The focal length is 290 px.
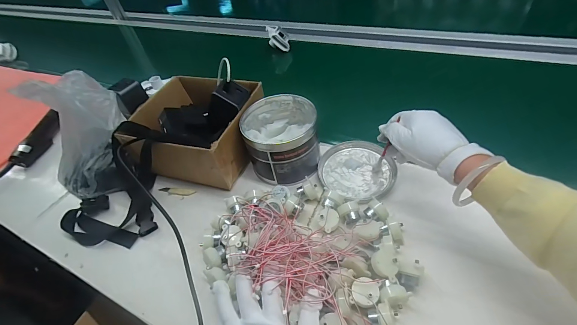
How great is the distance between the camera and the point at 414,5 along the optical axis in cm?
219.5

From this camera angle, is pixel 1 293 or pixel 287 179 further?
pixel 1 293

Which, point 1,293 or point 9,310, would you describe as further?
point 9,310

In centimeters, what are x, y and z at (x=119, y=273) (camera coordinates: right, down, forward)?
(-25.3, 16.6, 43.0)

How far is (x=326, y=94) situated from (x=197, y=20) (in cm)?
55.9

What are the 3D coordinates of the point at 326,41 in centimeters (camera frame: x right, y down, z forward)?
(11.4, -36.4, 86.2)

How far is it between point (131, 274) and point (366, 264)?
13.36 inches

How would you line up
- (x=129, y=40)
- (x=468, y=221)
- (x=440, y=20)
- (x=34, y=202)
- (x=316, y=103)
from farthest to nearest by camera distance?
(x=440, y=20), (x=129, y=40), (x=316, y=103), (x=34, y=202), (x=468, y=221)

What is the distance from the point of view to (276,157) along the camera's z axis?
44.6 cm

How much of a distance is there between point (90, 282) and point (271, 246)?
11.57 inches

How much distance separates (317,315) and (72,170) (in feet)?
1.69

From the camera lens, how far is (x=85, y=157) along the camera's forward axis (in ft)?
1.74

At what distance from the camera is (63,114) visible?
0.45m

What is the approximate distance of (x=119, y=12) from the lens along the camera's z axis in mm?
1241

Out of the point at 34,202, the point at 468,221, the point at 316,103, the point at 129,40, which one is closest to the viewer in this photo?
the point at 468,221

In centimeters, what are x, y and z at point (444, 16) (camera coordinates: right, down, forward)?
(115.5, -107.5, 212.3)

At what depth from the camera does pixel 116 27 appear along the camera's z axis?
1293mm

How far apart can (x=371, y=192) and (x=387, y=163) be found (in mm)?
68

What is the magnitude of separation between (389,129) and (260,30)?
617 mm

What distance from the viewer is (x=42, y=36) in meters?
1.16

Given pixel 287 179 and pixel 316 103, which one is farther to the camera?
pixel 316 103

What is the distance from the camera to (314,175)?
492 mm

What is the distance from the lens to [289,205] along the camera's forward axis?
441 mm
